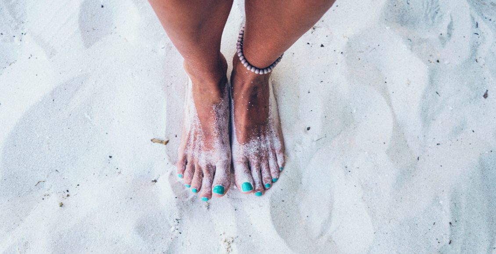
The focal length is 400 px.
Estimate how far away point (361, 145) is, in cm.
66.4
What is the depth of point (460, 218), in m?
0.620
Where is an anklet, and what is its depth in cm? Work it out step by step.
Pixel: (246, 61)
Edge pixels: (236, 43), (270, 72)
Size in the image = sqrt((270 - 236)^2 + (72 - 43)^2) = 45 px
Actual size ≈ 6.5 cm
Depth = focal length * actual size / size in the image = 400 * 6.5 / 45 = 57.8 cm
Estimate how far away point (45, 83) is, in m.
0.698
